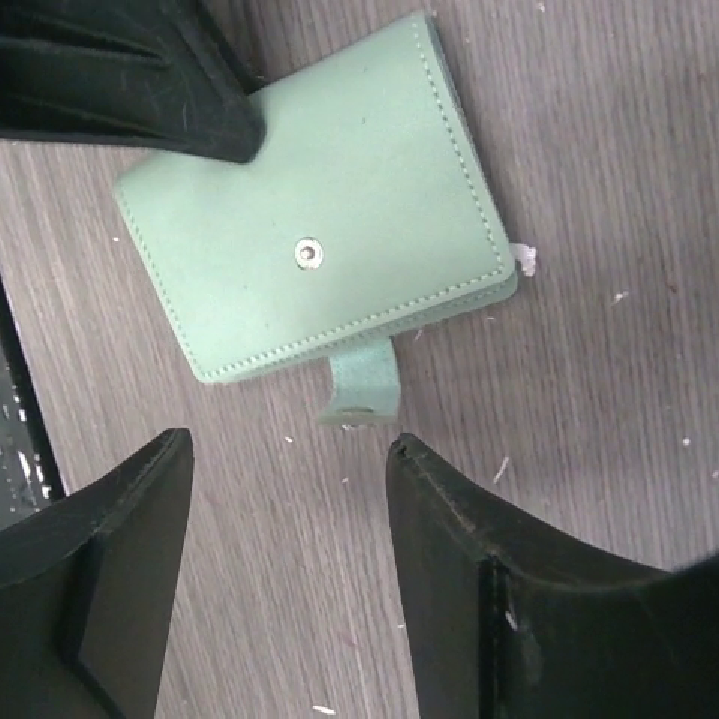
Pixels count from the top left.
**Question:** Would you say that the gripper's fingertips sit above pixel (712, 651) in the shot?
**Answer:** yes

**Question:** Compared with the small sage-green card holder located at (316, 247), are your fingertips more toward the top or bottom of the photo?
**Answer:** bottom

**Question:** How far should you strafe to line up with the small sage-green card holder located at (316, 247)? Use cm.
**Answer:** right by 0.9

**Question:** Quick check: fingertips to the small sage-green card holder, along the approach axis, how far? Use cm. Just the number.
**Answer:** 6.2

